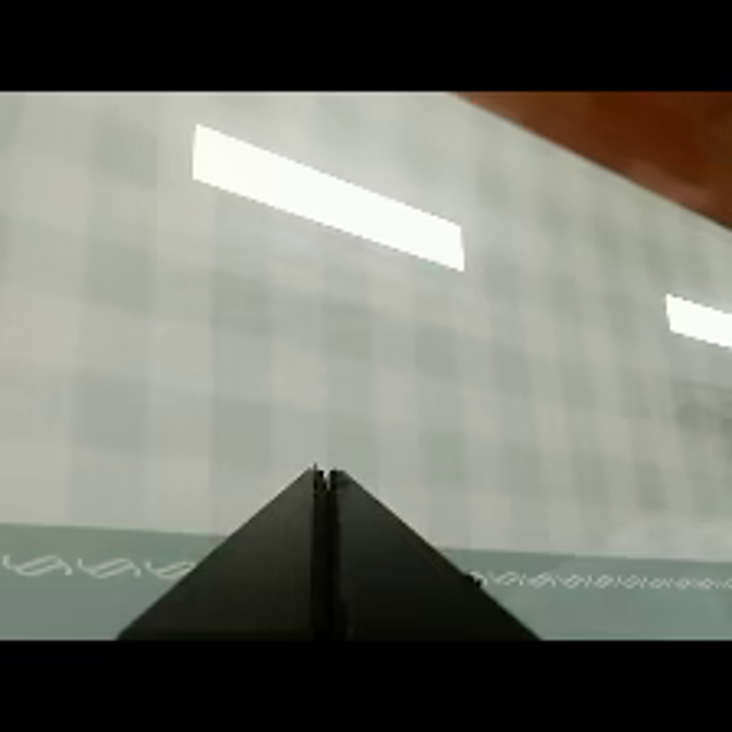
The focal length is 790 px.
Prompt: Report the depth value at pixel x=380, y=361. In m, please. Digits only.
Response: 0.528

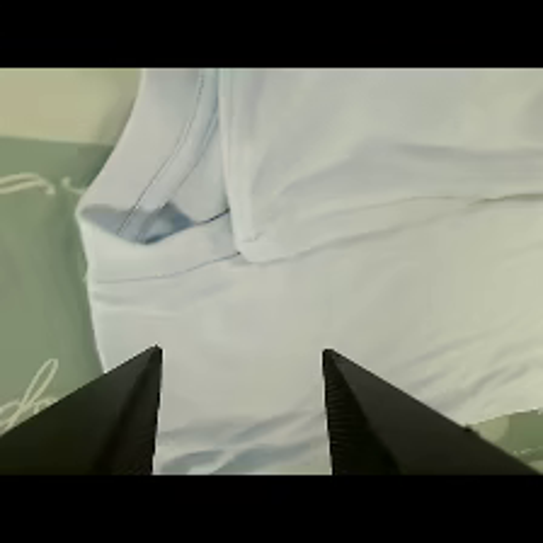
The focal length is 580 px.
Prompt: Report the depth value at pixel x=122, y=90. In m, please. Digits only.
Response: 0.217

